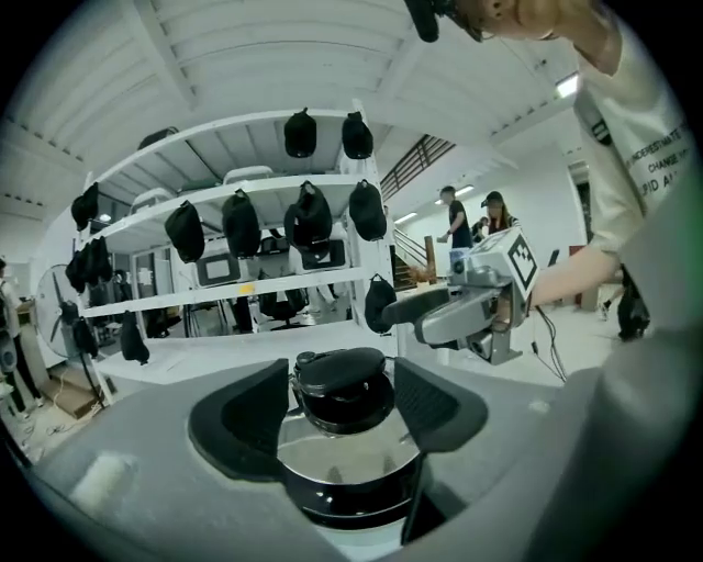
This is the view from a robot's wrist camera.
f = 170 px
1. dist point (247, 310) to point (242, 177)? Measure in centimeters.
about 188.9 cm
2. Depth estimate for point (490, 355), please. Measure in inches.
about 5.8 in
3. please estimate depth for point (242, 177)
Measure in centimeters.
about 73.6 cm
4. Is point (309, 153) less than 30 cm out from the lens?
no
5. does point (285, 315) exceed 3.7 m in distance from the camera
no
